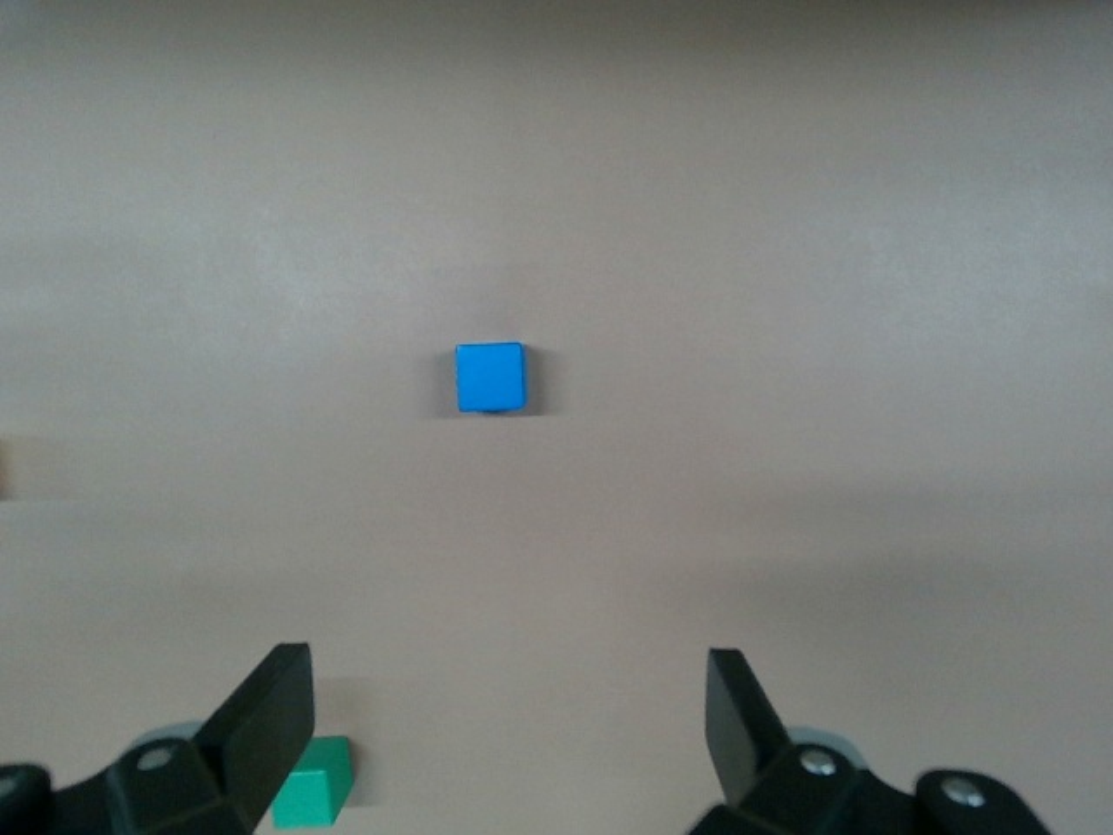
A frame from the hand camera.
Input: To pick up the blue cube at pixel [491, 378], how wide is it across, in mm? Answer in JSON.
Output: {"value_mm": 51}
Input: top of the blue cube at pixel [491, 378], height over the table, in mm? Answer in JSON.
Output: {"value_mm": 52}
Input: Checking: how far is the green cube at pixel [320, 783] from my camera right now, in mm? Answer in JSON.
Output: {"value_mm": 532}
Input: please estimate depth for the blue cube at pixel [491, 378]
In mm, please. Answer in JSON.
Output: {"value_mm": 493}
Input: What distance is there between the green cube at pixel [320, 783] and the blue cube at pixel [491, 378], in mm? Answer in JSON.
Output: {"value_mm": 352}
